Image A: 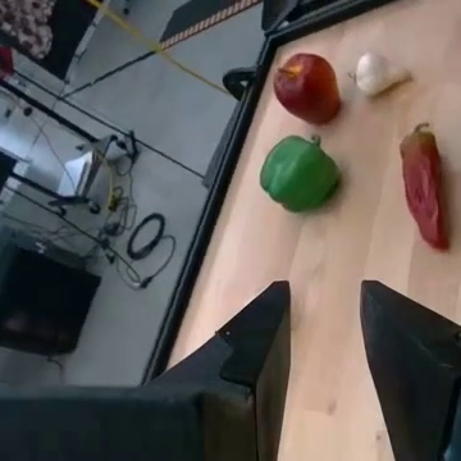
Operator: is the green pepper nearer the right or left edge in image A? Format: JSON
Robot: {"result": "right"}
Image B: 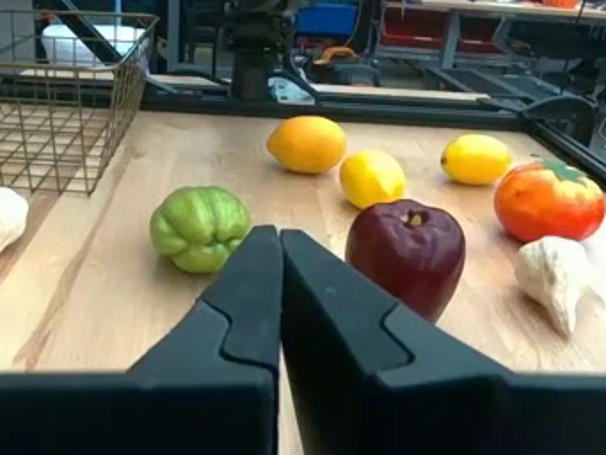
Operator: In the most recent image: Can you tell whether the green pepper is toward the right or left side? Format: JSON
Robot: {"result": "left"}
